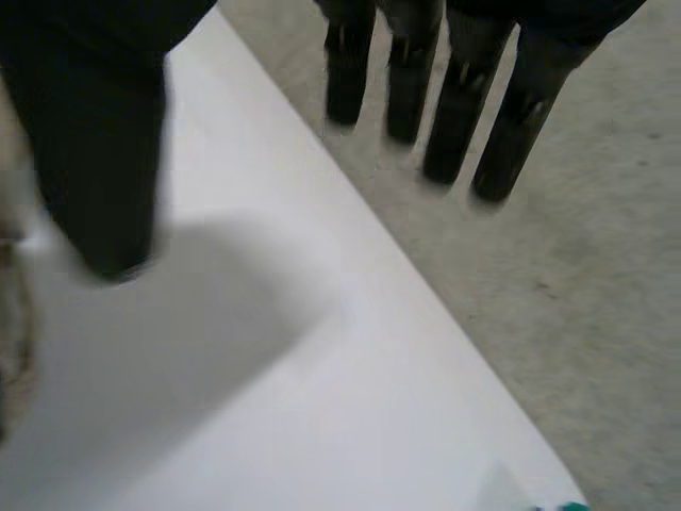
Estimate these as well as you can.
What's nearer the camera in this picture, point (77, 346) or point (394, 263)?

point (77, 346)

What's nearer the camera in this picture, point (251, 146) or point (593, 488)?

point (251, 146)

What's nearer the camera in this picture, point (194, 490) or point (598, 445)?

point (194, 490)

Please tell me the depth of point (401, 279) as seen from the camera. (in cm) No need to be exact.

46 cm

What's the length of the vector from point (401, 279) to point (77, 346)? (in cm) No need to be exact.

35 cm

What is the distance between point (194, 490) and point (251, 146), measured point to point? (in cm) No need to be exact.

28 cm

